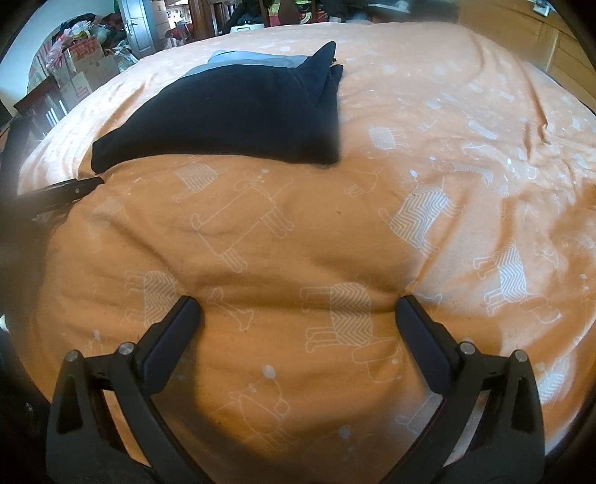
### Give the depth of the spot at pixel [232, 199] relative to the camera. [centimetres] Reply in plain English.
Maybe 13.9 cm.

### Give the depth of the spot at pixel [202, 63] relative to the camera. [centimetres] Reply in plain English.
Maybe 42.1 cm.

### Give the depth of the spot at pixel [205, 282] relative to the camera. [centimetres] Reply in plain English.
Maybe 11.4 cm.

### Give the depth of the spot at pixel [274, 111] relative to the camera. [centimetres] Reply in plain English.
Maybe 19.2 cm.

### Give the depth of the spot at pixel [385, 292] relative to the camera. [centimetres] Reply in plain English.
Maybe 11.3 cm.

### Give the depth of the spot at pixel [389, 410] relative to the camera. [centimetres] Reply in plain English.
Maybe 8.2 cm.

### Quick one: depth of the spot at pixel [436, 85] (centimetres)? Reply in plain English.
Somewhere near 28.5 cm.

